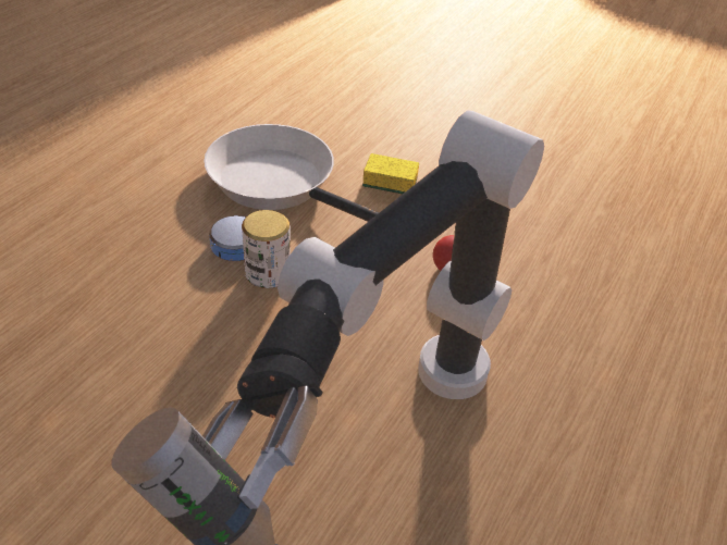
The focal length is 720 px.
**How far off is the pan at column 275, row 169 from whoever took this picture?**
Maybe 1420 millimeters.

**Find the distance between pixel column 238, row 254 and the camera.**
The depth is 1215 millimeters.

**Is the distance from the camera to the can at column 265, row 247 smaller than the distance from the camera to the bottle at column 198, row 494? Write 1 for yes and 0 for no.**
0

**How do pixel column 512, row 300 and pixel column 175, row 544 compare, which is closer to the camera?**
Closer: pixel column 175, row 544

